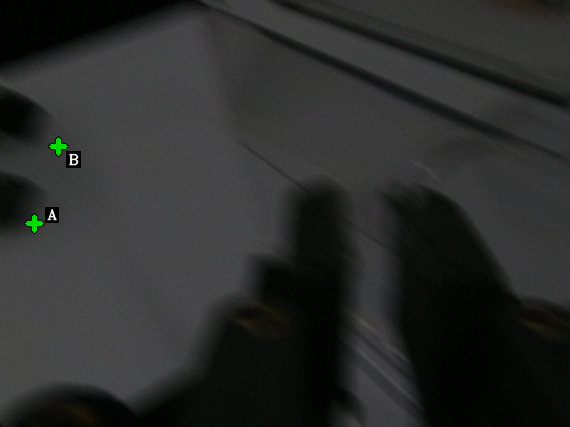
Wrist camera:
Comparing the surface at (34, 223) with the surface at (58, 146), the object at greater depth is the surface at (58, 146).
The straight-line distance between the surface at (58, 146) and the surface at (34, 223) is 7.3 centimeters.
